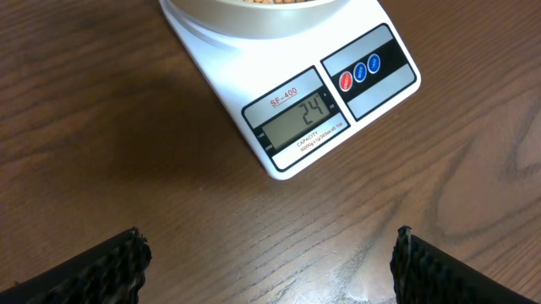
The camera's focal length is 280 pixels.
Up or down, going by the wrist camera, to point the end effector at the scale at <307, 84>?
up
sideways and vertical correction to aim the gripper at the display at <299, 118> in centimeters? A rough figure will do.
right 2cm, up 0cm
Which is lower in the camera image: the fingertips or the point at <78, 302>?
the point at <78, 302>
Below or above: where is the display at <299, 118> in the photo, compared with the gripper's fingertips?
above
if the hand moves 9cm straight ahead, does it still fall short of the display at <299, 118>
yep
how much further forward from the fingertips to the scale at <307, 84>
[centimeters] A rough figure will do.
approximately 14cm
